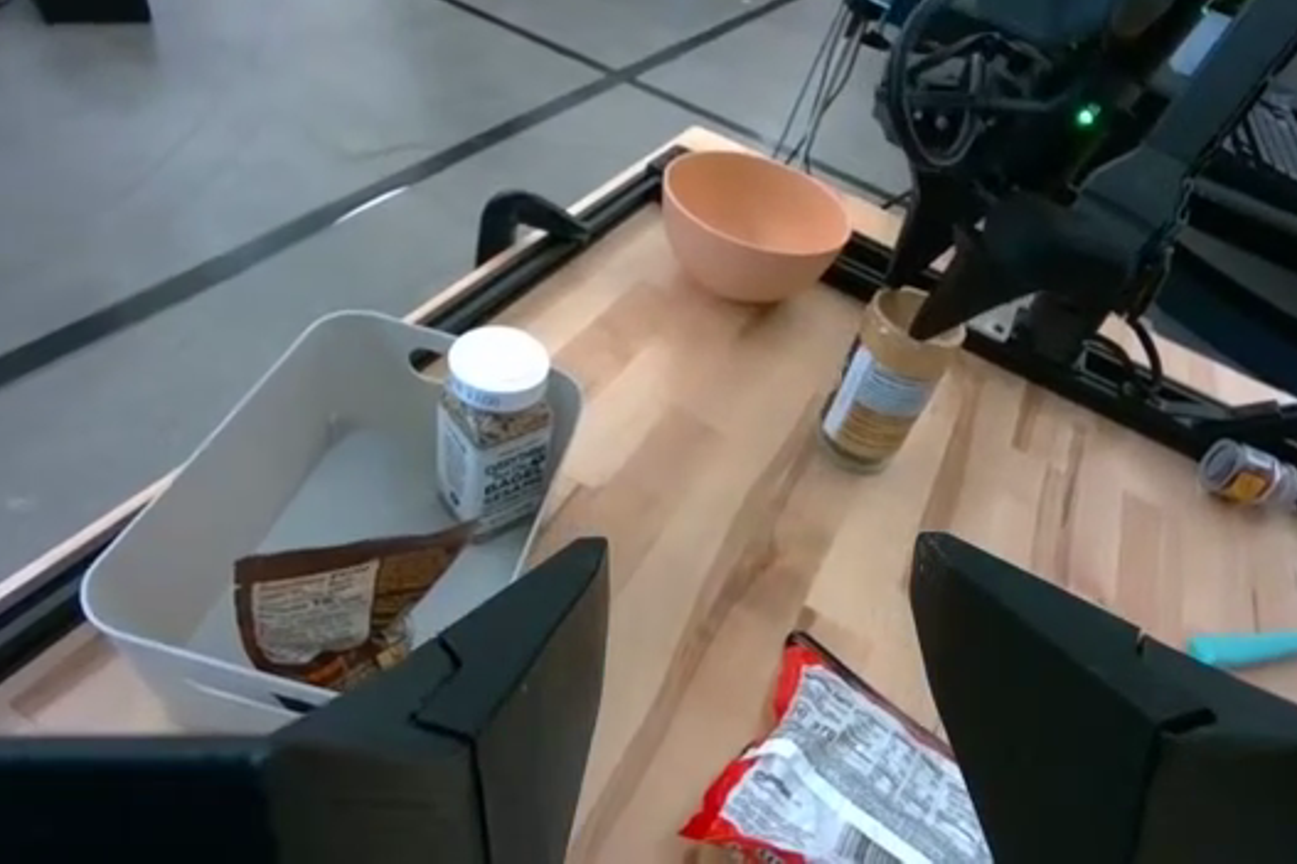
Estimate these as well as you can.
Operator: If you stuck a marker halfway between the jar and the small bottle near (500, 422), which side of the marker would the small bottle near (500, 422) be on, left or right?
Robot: left
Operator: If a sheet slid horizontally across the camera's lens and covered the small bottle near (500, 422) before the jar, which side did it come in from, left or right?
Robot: left
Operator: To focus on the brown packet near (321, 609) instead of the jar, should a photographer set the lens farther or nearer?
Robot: nearer
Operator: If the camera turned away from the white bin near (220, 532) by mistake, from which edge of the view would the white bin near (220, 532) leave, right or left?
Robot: left
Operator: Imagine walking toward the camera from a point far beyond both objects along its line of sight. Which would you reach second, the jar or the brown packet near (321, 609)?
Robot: the brown packet
